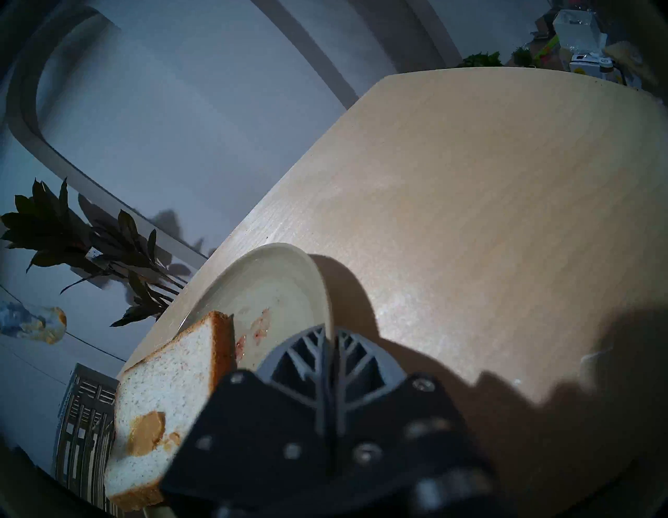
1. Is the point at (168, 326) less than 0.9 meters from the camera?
Yes
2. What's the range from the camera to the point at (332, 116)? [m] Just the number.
1.339
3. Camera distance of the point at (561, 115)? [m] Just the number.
0.107
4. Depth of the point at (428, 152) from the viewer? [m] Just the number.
0.165
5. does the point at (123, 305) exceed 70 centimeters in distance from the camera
Yes
